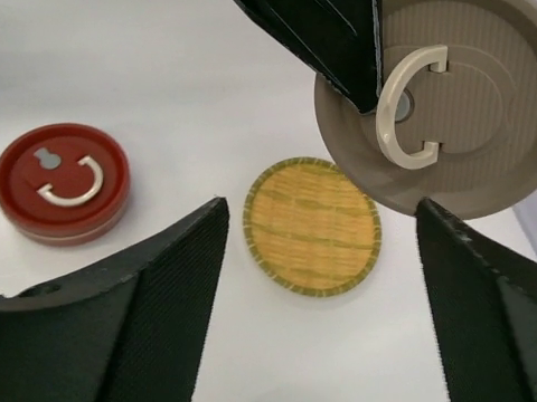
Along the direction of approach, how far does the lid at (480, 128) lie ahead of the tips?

4.7cm

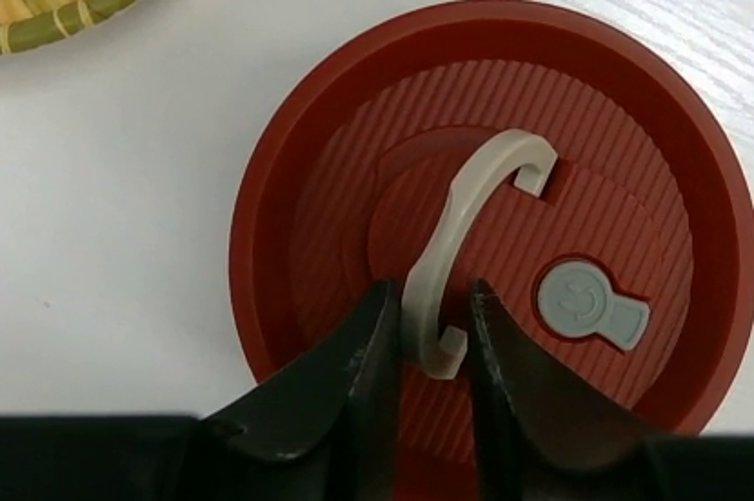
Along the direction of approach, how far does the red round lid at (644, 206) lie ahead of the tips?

2.1cm

